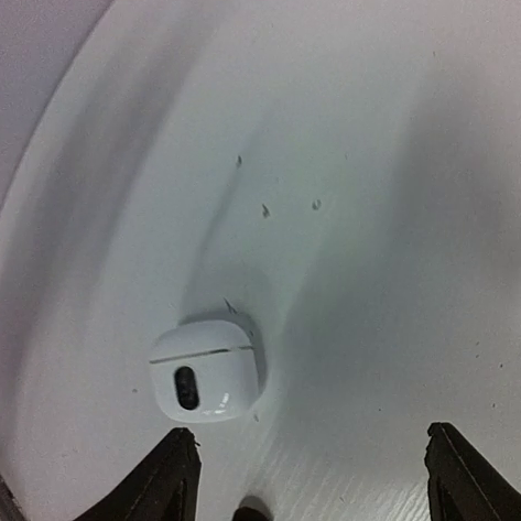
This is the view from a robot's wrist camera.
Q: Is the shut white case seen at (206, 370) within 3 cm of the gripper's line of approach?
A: No
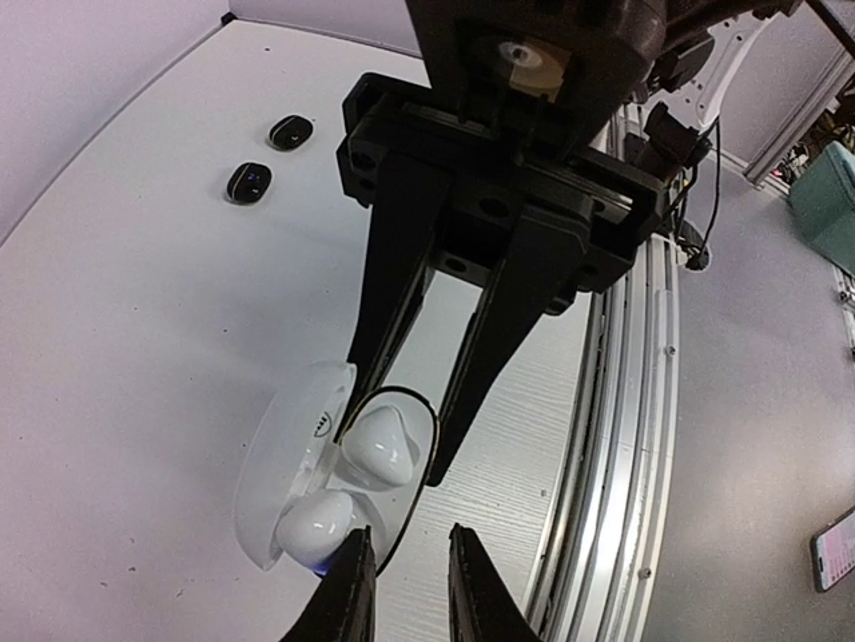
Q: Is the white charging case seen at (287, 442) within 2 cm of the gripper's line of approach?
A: No
